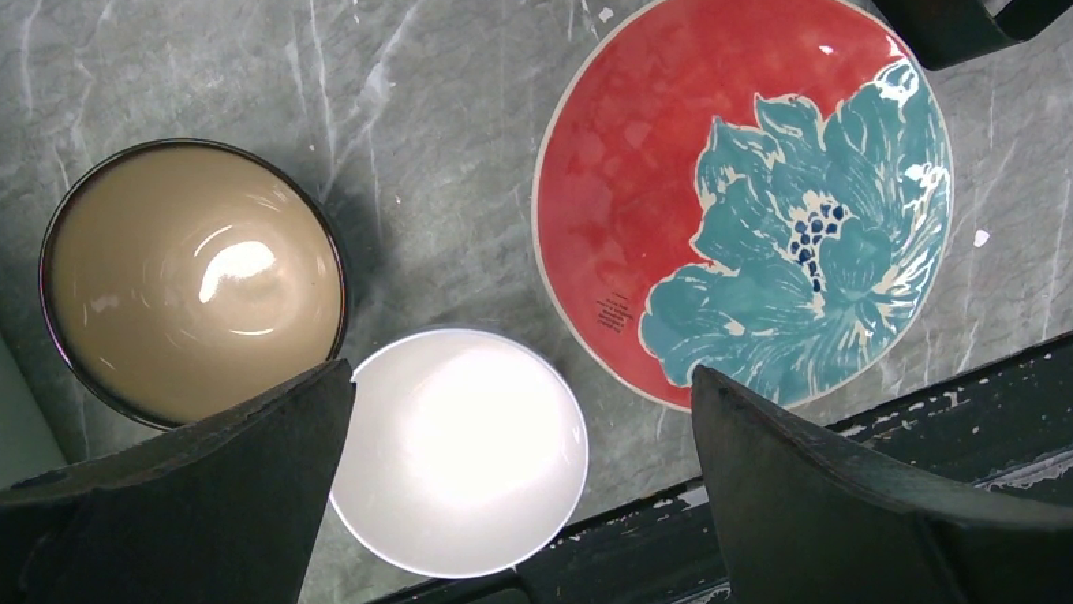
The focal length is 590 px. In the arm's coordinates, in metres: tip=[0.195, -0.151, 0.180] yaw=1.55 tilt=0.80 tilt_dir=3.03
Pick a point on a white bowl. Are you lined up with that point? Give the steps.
White bowl: pixel (458, 485)
Spot straight below the gripper: (503, 310)
Offset right in the image: about -0.024 m
Offset up in the image: about -0.090 m
Image right, in the arm's axes = (cos(yaw), sin(yaw)) = (cos(1.55), sin(1.55)) = (0.021, 1.000)
Image up, in the arm's axes = (-sin(yaw), cos(yaw)) = (-1.000, 0.021)
Move = offset right * image right + offset up * image up = -0.024 * (0.021, 1.000) + (-0.090) * (-1.000, 0.021) = (0.089, -0.026) m
Target = tip + move = (0.195, -0.151) + (0.089, -0.026) = (0.284, -0.177) m
Length of the move = sqrt(0.089^2 + (-0.026)^2) = 0.093 m
Lined up (within 0.02 m)? 0.093 >= 0.02, so no
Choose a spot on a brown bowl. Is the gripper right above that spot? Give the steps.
Brown bowl: pixel (193, 284)
Spot straight below the gripper: (503, 310)
Offset right in the image: about -0.152 m
Offset up in the image: about 0.014 m
Image right, in the arm's axes = (cos(yaw), sin(yaw)) = (cos(1.55), sin(1.55)) = (0.021, 1.000)
Image up, in the arm's axes = (-sin(yaw), cos(yaw)) = (-1.000, 0.021)
Move = offset right * image right + offset up * image up = -0.152 * (0.021, 1.000) + 0.014 * (-1.000, 0.021) = (-0.017, -0.152) m
Target = tip + move = (0.195, -0.151) + (-0.017, -0.152) = (0.178, -0.303) m
Length of the move = sqrt((-0.017)^2 + (-0.152)^2) = 0.153 m
Lined up (within 0.02 m)? 0.153 >= 0.02, so no
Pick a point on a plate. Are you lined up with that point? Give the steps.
Plate: pixel (743, 178)
Spot straight below the gripper: (503, 310)
Offset right in the image: about 0.124 m
Offset up in the image: about 0.071 m
Image right, in the arm's axes = (cos(yaw), sin(yaw)) = (cos(1.55), sin(1.55)) = (0.021, 1.000)
Image up, in the arm's axes = (-sin(yaw), cos(yaw)) = (-1.000, 0.021)
Move = offset right * image right + offset up * image up = 0.124 * (0.021, 1.000) + 0.071 * (-1.000, 0.021) = (-0.068, 0.125) m
Target = tip + move = (0.195, -0.151) + (-0.068, 0.125) = (0.127, -0.026) m
Length of the move = sqrt((-0.068)^2 + 0.125^2) = 0.142 m
Lined up (within 0.02 m)? 0.142 >= 0.02, so no
